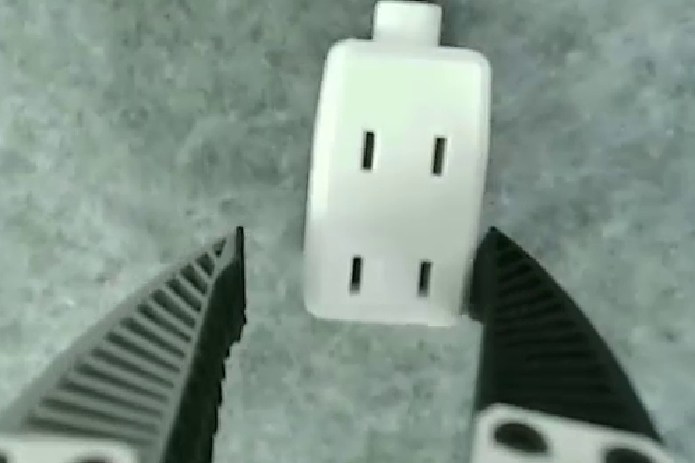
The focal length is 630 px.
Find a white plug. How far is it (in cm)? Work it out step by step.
Location: (402, 127)
Edges: (384, 322), (414, 2)
Span in pixels = sqrt((414 - 384)^2 + (322 - 2)^2) = 321 px
True span ≈ 5.3 cm
Distance from the camera = focal length * true span / span in pixels = 630 * 5.3 / 321 = 10.4 cm
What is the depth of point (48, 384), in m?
0.08
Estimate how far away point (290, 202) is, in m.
0.12
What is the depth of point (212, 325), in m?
0.10
